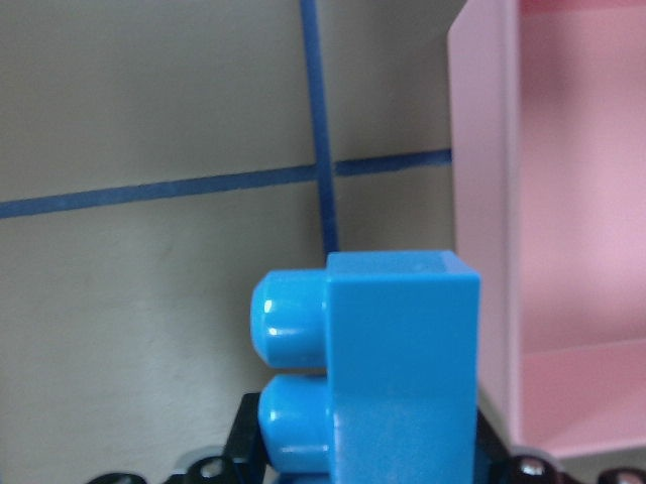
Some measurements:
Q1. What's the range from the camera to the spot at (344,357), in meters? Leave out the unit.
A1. 0.115

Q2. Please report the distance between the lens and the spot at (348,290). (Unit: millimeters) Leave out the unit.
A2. 112

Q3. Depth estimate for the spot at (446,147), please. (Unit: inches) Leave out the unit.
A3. 12.0

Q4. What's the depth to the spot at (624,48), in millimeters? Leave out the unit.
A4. 304

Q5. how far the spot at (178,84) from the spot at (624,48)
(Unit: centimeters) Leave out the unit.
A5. 28.9

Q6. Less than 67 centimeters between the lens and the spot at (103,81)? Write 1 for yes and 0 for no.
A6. 1

